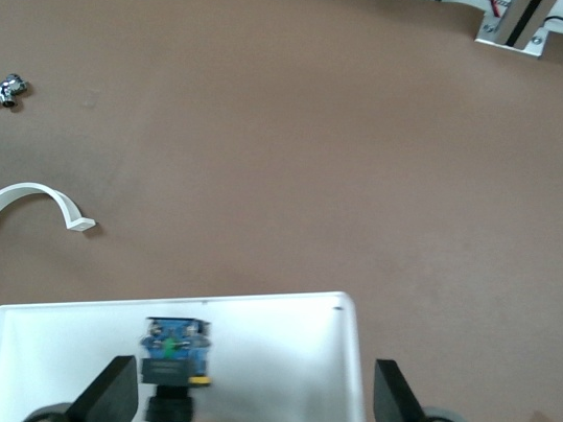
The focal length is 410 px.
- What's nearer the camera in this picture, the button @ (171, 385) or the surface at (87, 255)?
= button @ (171, 385)
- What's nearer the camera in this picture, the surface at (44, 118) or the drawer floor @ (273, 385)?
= drawer floor @ (273, 385)
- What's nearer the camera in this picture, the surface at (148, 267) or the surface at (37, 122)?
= surface at (148, 267)
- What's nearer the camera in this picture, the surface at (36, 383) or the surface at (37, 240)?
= surface at (36, 383)
